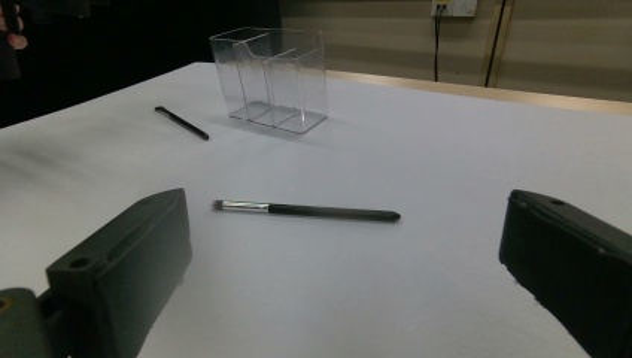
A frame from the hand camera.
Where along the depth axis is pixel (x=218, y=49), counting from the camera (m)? 0.373
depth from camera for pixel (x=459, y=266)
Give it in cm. 20.1
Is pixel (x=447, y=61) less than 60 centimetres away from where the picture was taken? nope
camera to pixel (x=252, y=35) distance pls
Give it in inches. 15.8
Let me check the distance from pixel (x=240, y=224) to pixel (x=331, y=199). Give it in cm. 7.6
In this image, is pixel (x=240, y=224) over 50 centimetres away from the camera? nope
